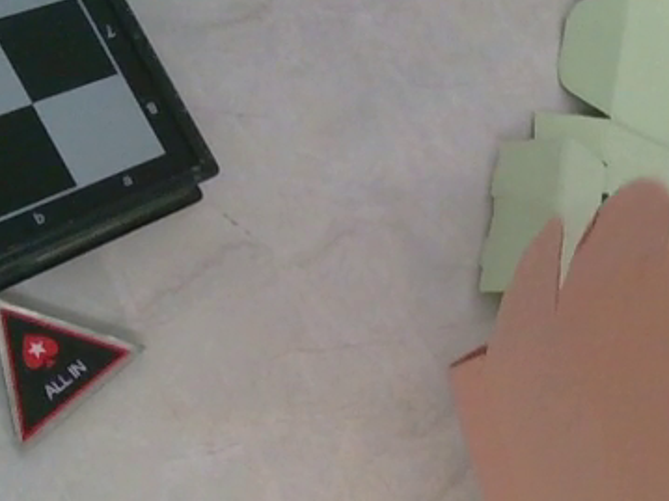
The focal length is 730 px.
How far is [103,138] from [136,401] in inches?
4.69

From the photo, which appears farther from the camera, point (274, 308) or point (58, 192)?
point (274, 308)

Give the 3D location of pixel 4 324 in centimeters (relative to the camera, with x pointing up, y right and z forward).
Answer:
(-3.3, -14.3, 31.9)

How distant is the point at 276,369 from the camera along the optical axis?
365 mm

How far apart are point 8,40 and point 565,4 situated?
35.7 centimetres

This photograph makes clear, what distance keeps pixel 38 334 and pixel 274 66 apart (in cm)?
18.9

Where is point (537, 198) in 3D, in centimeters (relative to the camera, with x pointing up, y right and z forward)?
(2.9, 11.6, 41.6)

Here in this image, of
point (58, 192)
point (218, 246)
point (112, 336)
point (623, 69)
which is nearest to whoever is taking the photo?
point (58, 192)

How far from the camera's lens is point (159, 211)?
1.174 ft

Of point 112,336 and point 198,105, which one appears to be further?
point 198,105

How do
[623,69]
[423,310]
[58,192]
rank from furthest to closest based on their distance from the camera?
1. [623,69]
2. [423,310]
3. [58,192]

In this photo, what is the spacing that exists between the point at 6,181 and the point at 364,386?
7.67 inches

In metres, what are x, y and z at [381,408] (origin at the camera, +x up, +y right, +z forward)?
(-0.083, 0.024, 0.380)

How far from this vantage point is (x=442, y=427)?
39.0 centimetres

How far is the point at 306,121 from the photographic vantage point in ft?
1.333

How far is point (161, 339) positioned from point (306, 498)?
105 millimetres

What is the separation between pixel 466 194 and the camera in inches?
17.06

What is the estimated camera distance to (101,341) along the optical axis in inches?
13.06

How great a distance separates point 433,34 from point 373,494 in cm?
27.3

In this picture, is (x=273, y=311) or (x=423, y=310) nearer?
(x=273, y=311)

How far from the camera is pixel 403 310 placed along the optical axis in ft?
1.309

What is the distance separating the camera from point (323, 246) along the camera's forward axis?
391mm

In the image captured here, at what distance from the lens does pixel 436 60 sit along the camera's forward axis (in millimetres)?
449
